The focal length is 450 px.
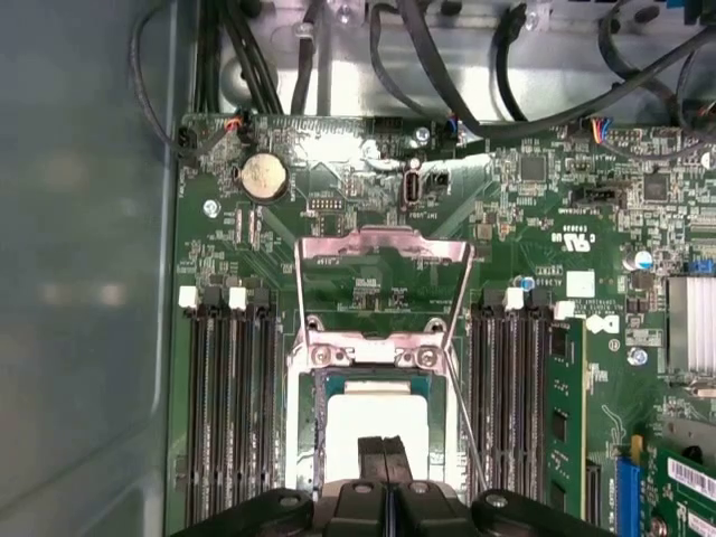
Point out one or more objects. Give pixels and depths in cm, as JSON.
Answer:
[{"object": "processor socket", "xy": [299, 425], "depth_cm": 19.5}, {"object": "coin cell battery", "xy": [264, 175], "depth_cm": 19.6}, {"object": "cpu", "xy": [370, 416], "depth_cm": 18.9}, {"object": "green motherboard", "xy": [538, 212], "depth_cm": 20.3}]

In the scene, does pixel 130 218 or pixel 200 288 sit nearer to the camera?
pixel 130 218

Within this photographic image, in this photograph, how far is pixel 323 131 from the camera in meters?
0.20

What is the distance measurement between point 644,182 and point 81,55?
0.23m

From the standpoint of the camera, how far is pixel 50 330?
0.12 meters

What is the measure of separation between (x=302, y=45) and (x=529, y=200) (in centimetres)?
13.4

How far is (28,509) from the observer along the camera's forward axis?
114 mm

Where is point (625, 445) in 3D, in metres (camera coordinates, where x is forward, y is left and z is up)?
(0.199, -0.123, -0.078)

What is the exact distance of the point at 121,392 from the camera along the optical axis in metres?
0.16

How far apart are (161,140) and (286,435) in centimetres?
13.9

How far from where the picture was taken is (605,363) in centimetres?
20.1

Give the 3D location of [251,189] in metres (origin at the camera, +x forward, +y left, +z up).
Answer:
(0.195, 0.046, 0.037)

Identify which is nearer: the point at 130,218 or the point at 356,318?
the point at 130,218

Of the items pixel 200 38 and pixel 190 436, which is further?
pixel 200 38

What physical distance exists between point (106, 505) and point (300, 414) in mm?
78

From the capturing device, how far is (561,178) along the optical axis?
204mm

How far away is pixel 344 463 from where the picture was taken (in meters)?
0.19

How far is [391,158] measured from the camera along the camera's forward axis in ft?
0.67
